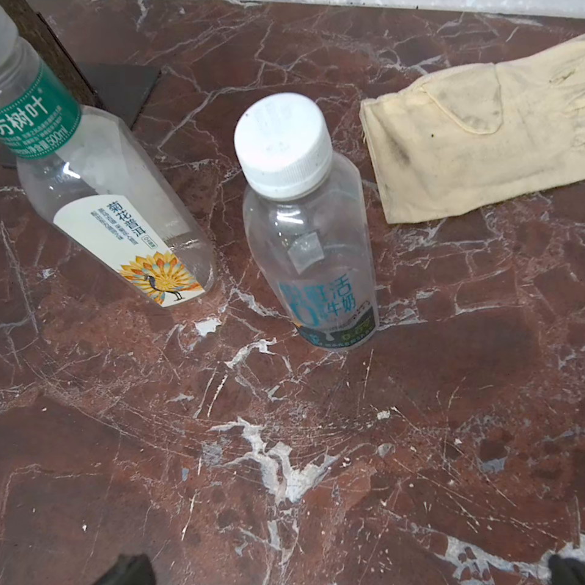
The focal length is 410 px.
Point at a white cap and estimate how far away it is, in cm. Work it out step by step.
Position in the image: (281, 141)
Opposite edges: (267, 96), (300, 197)
Span in the image = √((300 - 267)² + (197 - 96)²) = 106 px
True span ≈ 4.3 cm
Depth = focal length · true span / span in the image = 410 · 4.3 / 106 = 16.6 cm
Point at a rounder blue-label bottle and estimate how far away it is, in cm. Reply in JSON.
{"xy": [311, 237], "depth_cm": 19.6}
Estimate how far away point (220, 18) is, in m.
0.474
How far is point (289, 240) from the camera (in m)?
0.197
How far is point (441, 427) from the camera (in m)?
0.280
